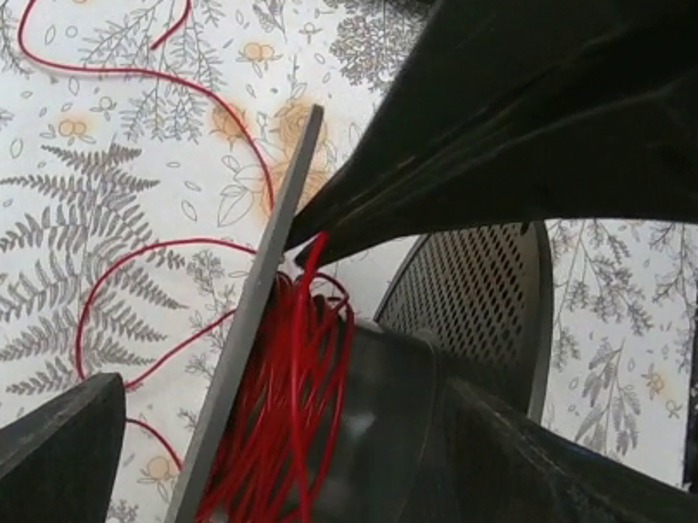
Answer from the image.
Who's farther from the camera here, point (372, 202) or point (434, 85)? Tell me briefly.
I'd go with point (372, 202).
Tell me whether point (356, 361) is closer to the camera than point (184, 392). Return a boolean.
true
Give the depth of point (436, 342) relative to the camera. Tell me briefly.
Looks like 22.2 cm.
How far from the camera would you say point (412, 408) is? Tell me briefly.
Somewhere near 20.9 cm.
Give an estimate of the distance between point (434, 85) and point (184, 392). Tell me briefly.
Around 23.8 cm.
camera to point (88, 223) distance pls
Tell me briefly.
Looks like 33.0 cm.
